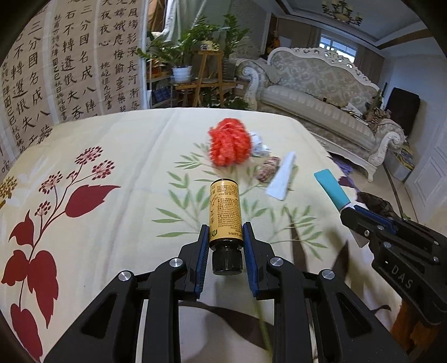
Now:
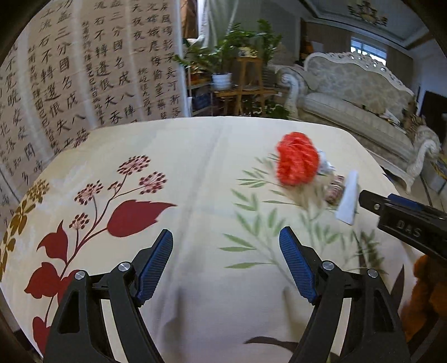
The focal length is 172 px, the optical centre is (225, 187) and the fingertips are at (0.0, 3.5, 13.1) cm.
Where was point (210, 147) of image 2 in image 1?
[155, 136]
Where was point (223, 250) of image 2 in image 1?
[156, 222]
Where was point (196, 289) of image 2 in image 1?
[132, 256]
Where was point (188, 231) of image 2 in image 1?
[128, 208]
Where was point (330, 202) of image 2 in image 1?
[261, 180]
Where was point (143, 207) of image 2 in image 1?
[94, 190]
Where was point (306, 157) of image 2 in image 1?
[236, 140]
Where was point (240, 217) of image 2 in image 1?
[172, 194]
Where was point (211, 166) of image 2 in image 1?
[154, 152]
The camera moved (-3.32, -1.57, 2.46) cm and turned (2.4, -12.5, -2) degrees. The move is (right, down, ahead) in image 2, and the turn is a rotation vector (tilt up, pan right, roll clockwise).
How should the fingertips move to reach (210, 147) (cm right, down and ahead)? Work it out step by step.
In image 1: (155, 136)
Lens distortion: too large to triangulate
Depth ≈ 27.5 cm
Right of the camera ≈ -2.6 cm
Down from the camera ≈ -6.7 cm
From the fingertips = (right, down, depth) - fingertips = (-2.6, -6.7, 27.5) - (0.0, 3.5, 13.1) = (-2.6, -10.2, 14.4) cm
Would closing now pinch that exact spot? no
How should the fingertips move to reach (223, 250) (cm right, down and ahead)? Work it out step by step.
In image 1: (156, 222)
Lens distortion: too large to triangulate
Depth ≈ 14.5 cm
Right of the camera ≈ -0.2 cm
Down from the camera ≈ 5.5 cm
From the fingertips = (right, down, depth) - fingertips = (-0.2, 5.5, 14.5) - (0.0, 3.5, 13.1) = (-0.2, 2.0, 1.4) cm
Would closing now pinch that exact spot? no
